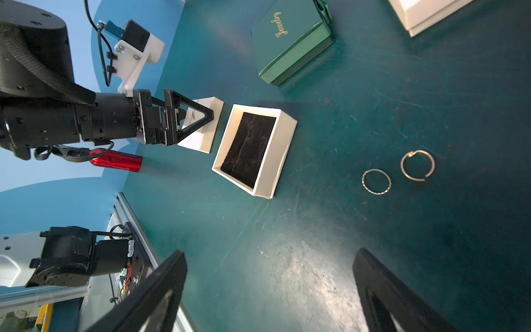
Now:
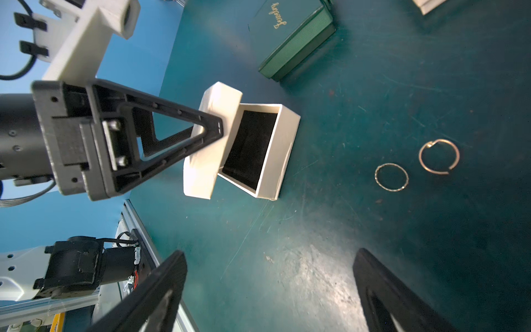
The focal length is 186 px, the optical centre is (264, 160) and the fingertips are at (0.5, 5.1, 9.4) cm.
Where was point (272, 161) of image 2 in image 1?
[269, 162]
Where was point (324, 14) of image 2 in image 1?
[323, 27]
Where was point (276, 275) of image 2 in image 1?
[268, 269]
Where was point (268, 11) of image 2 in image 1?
[270, 19]
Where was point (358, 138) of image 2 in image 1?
[349, 145]
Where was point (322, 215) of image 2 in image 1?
[313, 214]
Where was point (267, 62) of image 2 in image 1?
[268, 68]
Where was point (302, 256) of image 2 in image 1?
[293, 251]
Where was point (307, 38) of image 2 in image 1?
[307, 49]
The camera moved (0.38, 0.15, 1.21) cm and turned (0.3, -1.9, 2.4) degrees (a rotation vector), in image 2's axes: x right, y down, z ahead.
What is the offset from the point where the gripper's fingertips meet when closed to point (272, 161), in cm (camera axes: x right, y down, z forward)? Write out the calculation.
Match in image 1: (269, 162)
Lens distortion: small
Corrected for the turn = (269, 162) rotated by (-0.3, 1.9, -2.4) degrees = (275, 163)
Shift in x = 275 − 272 = 3 px, too small to triangulate
Depth by eye ≈ 17.9 cm
Right of the camera = (x − centre x) × depth ÷ focal length = (272 − 264) × 17.9 ÷ 186 = 0.8 cm
Down from the camera = (y − centre y) × depth ÷ focal length = (161 − 160) × 17.9 ÷ 186 = 0.1 cm
Offset = (right, down, depth) − fingertips = (0.8, 0.1, 17.9) − (0.5, 5.1, 9.4) = (0.3, -5.0, 8.5) cm
Between the fingers? no
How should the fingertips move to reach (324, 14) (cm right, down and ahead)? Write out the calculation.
Match in image 1: (323, 27)
Lens distortion: small
Corrected for the turn = (323, 27) rotated by (-0.3, 1.9, -2.4) degrees = (324, 25)
Shift in y = 25 − 14 = 11 px
Pixels from centre = 25 − 160 = -135 px
Depth = (focal length × move down − pixels from centre × move ahead) ÷ shift = (186 × 0.15 − (-135) × 1.21) ÷ 11 = (27.9 − (-163.35)) ÷ 11 = 191.25 ÷ 11 = 17.4 cm
Right of the camera ≈ 5.6 cm
Down from the camera ≈ -12.7 cm
Offset = (right, down, depth) − fingertips = (5.6, -12.7, 17.4) − (0.5, 5.1, 9.4) = (5.1, -17.8, 8.0) cm
Between the fingers? no
